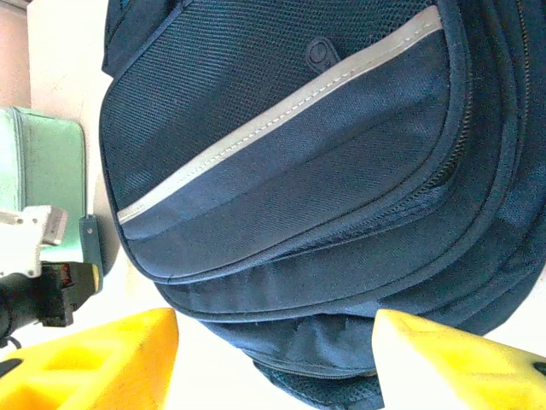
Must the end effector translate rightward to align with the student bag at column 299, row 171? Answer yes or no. yes
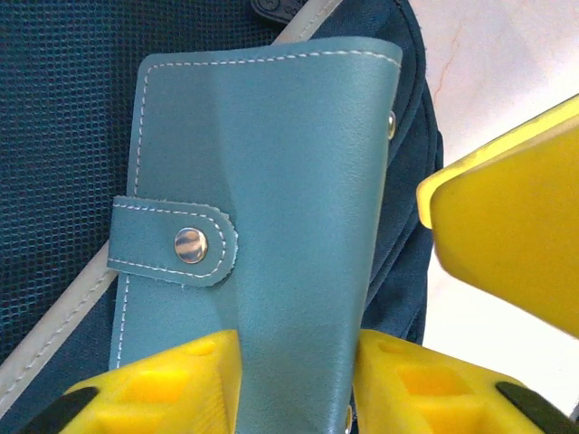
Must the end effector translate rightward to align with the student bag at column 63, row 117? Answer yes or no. no
